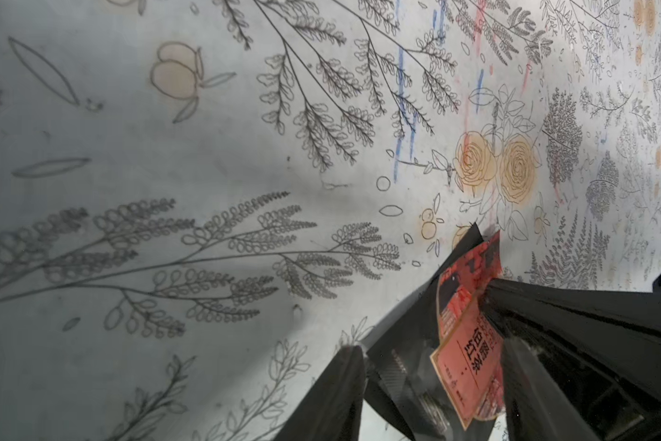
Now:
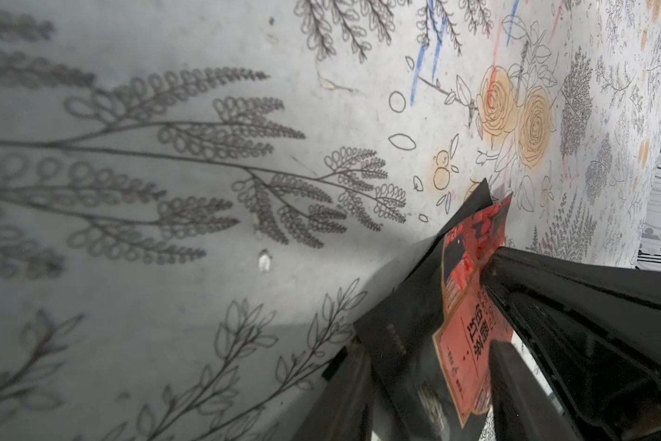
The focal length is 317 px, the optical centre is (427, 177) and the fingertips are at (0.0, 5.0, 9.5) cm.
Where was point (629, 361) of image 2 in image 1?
[597, 371]
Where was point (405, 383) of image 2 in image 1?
[407, 392]
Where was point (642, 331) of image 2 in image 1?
[604, 345]
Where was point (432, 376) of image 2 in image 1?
[432, 387]
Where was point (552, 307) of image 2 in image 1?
[534, 328]
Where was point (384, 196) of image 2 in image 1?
[380, 253]
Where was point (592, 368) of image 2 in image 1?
[582, 378]
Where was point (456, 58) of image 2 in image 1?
[429, 137]
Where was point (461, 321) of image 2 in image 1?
[457, 343]
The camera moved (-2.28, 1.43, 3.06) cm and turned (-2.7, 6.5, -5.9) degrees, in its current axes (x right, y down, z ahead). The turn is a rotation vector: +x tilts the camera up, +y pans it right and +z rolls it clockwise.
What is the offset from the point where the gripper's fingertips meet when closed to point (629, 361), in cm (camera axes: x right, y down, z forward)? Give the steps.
In image 1: (597, 371)
Lens distortion: small
With the camera's turn undone = (597, 371) rotated by (2.7, -6.5, 5.9) degrees = (531, 356)
Disparity in x = 531 - 629 = -98 px
Pixels from centre = 531 - 427 = 104 px
Depth = (focal length × move right - pixels from centre × move ahead) / disparity = (317 × (-2.28) - 104 × 3.06) / (-98) = (-722.76 - 318.24) / (-98) = -1041 / (-98) = 10.6 cm
Right of the camera ≈ 6.8 cm
Down from the camera ≈ 5.8 cm
From the fingertips = (right, down, depth) - fingertips = (6.8, 5.8, 10.6) - (0.0, 5.0, 9.5) = (6.8, 0.8, 1.1) cm
If I closed now, would that point be between the fingertips? no
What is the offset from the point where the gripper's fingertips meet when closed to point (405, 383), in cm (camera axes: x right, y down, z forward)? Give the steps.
In image 1: (407, 392)
Lens distortion: small
With the camera's turn undone = (407, 392) rotated by (2.7, -6.5, 5.9) degrees = (351, 369)
Disparity in x = 351 - 405 = -54 px
Pixels from centre = 351 - 427 = -76 px
Depth = (focal length × move right - pixels from centre × move ahead) / disparity = (317 × (-2.28) - (-76) × 3.06) / (-54) = (-722.76 - (-232.56)) / (-54) = -490.2 / (-54) = 9.1 cm
Right of the camera ≈ -0.6 cm
Down from the camera ≈ 5.5 cm
From the fingertips = (right, down, depth) - fingertips = (-0.6, 5.5, 9.1) - (0.0, 5.0, 9.5) = (-0.6, 0.5, -0.4) cm
If I closed now, would that point be between the fingertips? yes
